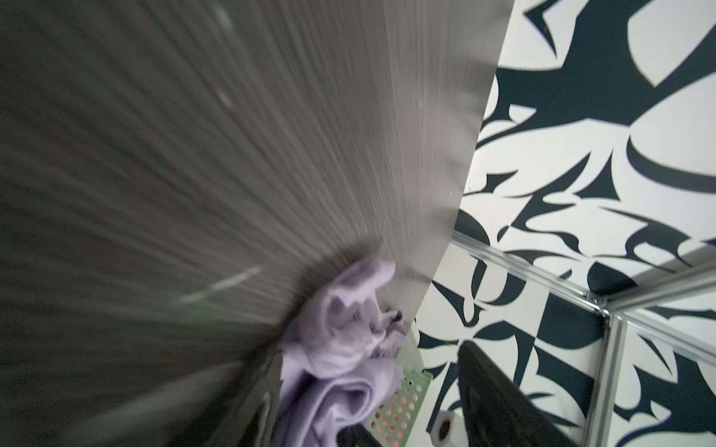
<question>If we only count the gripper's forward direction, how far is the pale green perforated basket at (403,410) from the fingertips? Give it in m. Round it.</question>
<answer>about 0.19 metres</answer>
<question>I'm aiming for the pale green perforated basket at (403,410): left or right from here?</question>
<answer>right</answer>
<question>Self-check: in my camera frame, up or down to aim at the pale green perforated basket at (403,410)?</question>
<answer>down</answer>
